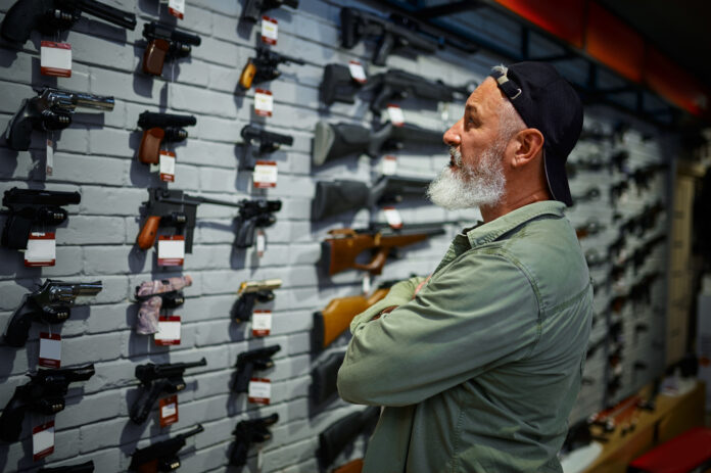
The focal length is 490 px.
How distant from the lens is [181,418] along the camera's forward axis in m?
2.12

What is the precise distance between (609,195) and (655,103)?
2.26 meters

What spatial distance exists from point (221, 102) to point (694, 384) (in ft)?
19.0

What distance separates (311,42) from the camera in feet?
8.30

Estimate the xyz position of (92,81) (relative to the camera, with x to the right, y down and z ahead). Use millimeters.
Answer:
(-969, -572, 1812)

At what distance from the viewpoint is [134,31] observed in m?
1.91

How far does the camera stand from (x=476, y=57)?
3541 mm

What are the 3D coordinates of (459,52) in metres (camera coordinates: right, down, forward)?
(0.72, -1.27, 3.39)

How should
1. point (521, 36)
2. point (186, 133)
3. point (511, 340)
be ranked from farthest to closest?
1. point (521, 36)
2. point (186, 133)
3. point (511, 340)

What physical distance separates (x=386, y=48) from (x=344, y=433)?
6.98ft

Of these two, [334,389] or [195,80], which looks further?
[334,389]

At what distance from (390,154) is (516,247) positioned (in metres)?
1.87

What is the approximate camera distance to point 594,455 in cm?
363

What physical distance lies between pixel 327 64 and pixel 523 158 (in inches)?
58.9

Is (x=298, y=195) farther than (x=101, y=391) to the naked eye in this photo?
Yes

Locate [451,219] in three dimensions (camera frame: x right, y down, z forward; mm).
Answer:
(671, -122, 3453)

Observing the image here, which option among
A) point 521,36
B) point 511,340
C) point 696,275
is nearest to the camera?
point 511,340

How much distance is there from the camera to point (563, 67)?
4.86 m

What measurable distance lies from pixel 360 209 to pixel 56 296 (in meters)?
1.59

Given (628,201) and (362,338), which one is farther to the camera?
(628,201)

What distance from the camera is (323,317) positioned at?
2.51 meters

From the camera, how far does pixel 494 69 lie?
1488mm

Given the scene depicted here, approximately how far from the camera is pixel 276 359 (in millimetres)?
2469
